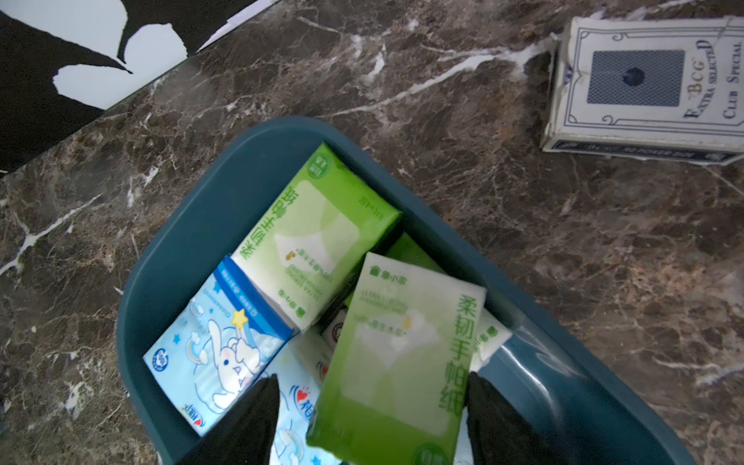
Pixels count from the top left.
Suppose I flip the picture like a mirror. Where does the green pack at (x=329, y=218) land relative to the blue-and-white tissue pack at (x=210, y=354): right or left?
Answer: Left
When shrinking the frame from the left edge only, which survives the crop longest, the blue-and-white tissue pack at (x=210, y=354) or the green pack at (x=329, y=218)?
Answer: The green pack
